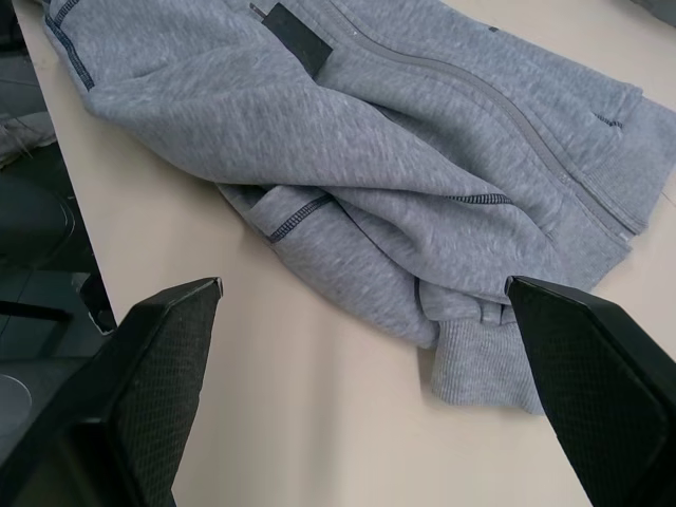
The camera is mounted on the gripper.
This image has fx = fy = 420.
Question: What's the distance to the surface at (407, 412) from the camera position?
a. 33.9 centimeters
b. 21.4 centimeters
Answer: b

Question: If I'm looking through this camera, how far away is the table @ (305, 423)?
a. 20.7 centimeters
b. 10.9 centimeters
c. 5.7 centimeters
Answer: a

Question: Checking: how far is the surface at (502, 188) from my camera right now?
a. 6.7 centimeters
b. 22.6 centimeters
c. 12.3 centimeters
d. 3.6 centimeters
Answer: b

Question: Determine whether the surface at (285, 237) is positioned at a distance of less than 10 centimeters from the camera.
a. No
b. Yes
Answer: a

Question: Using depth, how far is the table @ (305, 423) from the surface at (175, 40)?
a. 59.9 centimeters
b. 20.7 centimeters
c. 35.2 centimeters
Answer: b

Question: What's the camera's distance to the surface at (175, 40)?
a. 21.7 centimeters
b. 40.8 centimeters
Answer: a

